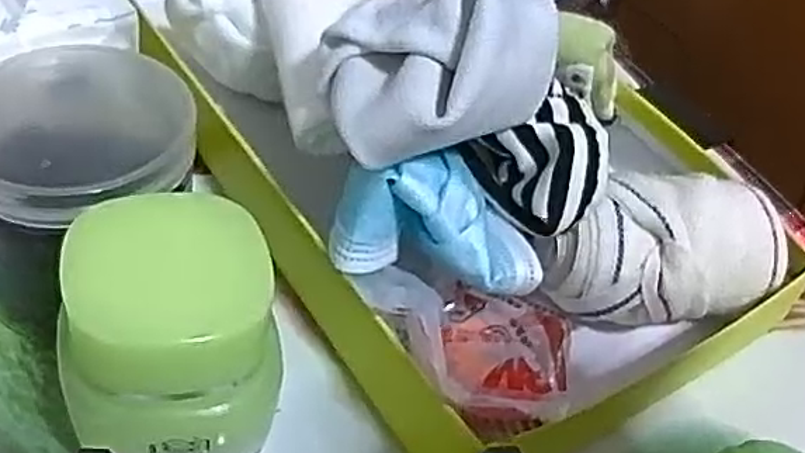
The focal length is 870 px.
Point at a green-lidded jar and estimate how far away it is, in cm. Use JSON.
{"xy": [166, 276], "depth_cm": 18.7}
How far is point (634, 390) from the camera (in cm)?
21.5
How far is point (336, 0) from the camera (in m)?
0.255
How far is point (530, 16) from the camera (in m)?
0.209
